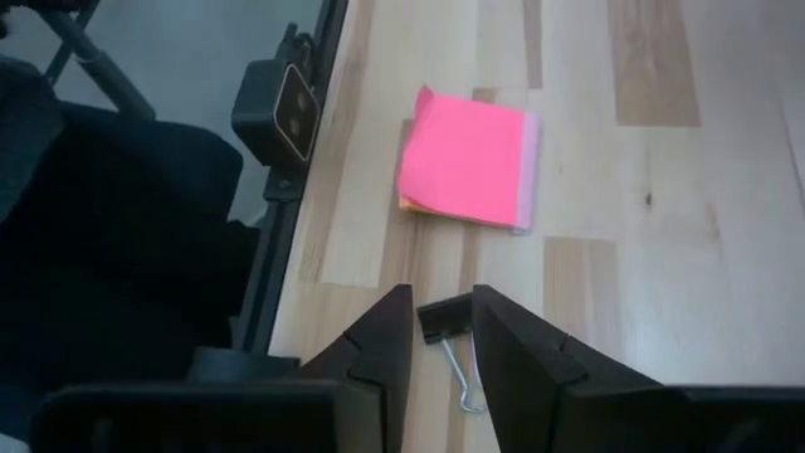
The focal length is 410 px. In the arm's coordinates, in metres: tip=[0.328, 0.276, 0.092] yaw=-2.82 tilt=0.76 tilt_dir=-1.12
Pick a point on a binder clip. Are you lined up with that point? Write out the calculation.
Binder clip: pixel (445, 316)
Going straight down, the gripper lands at: (451, 344)
Offset right in the image ≈ -0.002 m
Offset up in the image ≈ 0.013 m
Image right, in the arm's axes = (cos(yaw), sin(yaw)) = (cos(-2.82), sin(-2.82)) = (-0.949, -0.316)
Image up, in the arm's axes = (-sin(yaw), cos(yaw)) = (0.316, -0.949)
Move = offset right · image right + offset up · image up = -0.002 · (-0.949, -0.316) + 0.013 · (0.316, -0.949) = (0.006, -0.012) m
Target = tip + move = (0.328, 0.276) + (0.006, -0.012) = (0.334, 0.264) m
Distance to move = √(0.006² + (-0.012)²) = 0.013 m
Lined up (within 0.02 m)? 0.013 < 0.02, so yes
